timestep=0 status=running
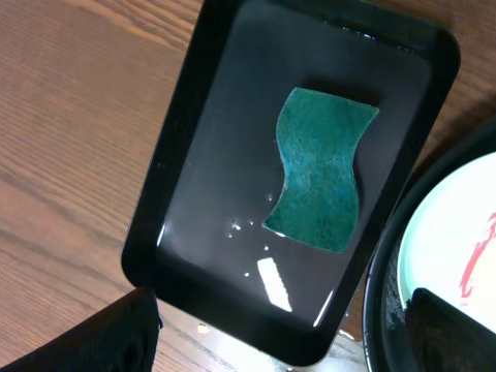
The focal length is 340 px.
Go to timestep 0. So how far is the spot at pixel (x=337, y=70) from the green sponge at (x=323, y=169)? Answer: approx. 84 mm
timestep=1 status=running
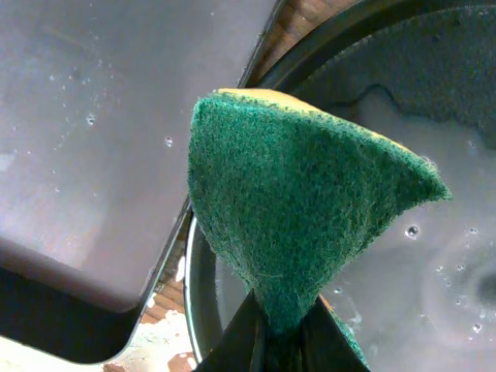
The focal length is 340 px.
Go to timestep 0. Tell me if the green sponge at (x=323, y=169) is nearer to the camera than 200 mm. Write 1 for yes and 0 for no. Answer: 0
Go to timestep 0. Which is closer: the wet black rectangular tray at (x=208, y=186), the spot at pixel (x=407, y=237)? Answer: the spot at pixel (x=407, y=237)
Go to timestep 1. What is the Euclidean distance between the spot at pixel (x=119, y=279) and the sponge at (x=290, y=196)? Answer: approx. 183 mm
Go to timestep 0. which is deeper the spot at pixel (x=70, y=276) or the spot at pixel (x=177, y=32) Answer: the spot at pixel (x=70, y=276)
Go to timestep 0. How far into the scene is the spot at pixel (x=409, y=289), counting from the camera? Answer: approx. 260 mm
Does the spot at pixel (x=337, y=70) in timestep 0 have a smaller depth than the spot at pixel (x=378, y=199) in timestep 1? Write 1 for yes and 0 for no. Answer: 0
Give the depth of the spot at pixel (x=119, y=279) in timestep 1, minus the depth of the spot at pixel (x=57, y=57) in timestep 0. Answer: -121 mm
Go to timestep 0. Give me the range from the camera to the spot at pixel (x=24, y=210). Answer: approx. 370 mm
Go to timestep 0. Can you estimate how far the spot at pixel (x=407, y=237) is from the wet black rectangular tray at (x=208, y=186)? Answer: approx. 174 mm
